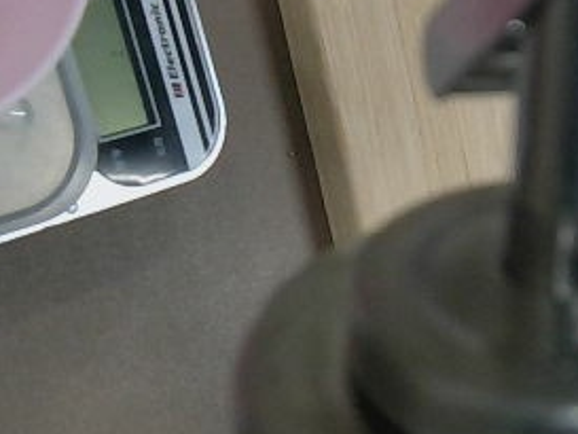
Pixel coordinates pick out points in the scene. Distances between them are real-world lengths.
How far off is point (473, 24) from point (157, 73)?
179 mm

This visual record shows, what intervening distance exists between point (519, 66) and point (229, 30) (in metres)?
0.232

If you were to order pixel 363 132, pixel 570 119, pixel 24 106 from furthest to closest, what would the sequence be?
1. pixel 363 132
2. pixel 24 106
3. pixel 570 119

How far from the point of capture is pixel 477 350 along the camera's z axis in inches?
4.36

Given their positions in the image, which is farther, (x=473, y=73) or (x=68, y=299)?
(x=68, y=299)

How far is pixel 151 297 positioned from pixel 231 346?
0.114ft

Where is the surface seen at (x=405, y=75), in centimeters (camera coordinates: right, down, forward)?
(4.3, -5.3, 36.3)

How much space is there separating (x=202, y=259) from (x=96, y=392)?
0.054 meters

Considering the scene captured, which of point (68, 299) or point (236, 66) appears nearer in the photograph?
point (68, 299)

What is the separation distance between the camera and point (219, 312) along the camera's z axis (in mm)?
325

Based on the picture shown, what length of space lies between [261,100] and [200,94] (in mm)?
45

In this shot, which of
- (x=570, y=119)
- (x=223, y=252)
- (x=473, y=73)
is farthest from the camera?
(x=223, y=252)

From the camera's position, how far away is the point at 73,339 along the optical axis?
29.3 cm

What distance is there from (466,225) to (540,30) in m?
0.037

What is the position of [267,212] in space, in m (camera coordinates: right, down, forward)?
(-0.007, -0.001, 0.340)

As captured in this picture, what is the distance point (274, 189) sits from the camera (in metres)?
0.343

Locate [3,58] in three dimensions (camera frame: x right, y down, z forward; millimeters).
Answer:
(-45, -25, 163)

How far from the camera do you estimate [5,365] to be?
281 mm

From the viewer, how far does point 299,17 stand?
340 mm

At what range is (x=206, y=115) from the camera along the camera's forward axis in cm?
30.1

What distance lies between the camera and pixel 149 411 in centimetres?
30.8

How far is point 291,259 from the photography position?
1.135ft

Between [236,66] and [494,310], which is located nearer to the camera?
[494,310]
